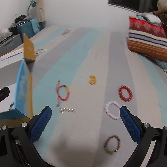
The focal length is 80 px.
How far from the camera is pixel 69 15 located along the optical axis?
923 millimetres

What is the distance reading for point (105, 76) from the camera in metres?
0.410

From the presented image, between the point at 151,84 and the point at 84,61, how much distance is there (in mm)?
431

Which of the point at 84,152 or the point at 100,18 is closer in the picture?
the point at 84,152

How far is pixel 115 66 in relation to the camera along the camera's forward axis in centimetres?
47.5

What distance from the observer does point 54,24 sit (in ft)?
3.442

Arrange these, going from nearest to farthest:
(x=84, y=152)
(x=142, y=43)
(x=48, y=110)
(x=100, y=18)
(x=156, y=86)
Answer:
(x=48, y=110) < (x=84, y=152) < (x=156, y=86) < (x=142, y=43) < (x=100, y=18)

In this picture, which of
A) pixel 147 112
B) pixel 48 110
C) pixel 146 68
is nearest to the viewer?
pixel 48 110

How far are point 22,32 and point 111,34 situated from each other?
115.1 cm

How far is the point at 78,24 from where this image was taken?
39.30 inches

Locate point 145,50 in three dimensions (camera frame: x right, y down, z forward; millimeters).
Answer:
(557, -303, 576)

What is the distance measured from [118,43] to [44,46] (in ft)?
2.350

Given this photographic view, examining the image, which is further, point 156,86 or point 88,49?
point 88,49

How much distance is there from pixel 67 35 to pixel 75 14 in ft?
1.443

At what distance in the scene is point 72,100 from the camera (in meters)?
0.312

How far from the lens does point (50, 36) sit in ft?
2.703

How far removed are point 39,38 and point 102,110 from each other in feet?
3.233

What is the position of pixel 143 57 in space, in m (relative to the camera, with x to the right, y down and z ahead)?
(0.573, -0.252, 0.631)

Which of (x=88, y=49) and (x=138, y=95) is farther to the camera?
(x=88, y=49)

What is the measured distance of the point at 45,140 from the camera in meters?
0.207

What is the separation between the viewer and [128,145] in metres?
0.196

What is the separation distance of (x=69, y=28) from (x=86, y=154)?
1248 millimetres

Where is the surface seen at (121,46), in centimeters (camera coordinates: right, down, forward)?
(36.3, -36.1, 71.1)
